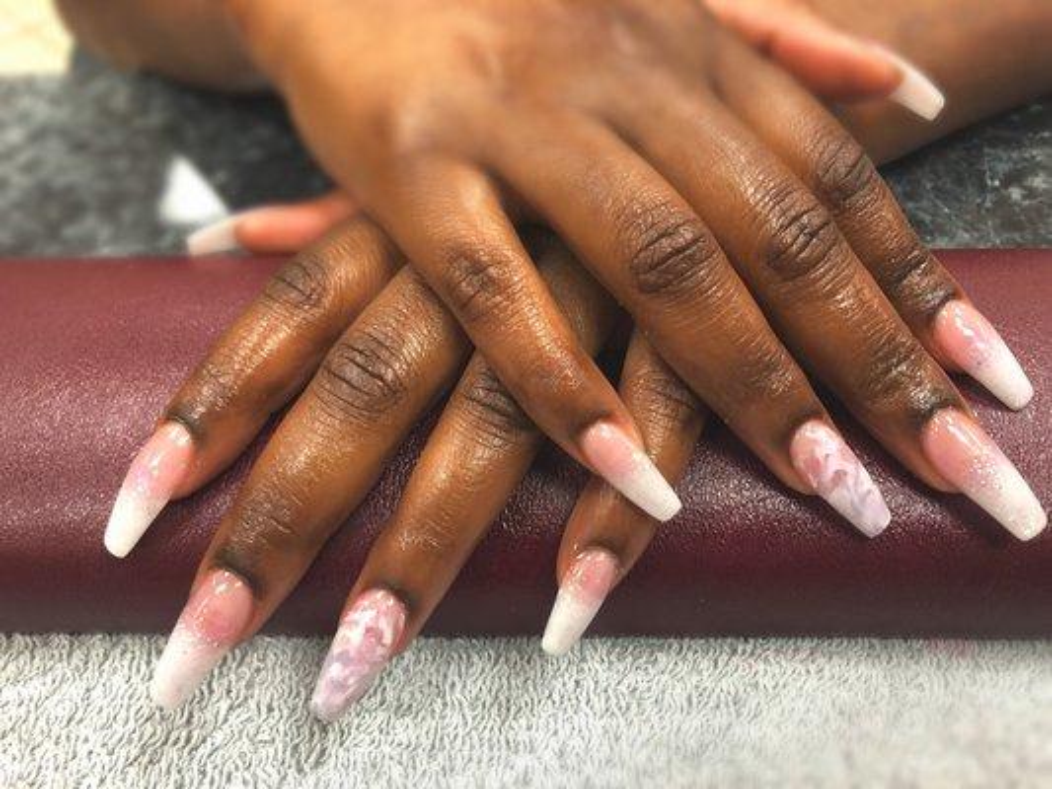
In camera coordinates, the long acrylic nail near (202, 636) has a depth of 266 mm.
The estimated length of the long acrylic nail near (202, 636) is 24 mm.
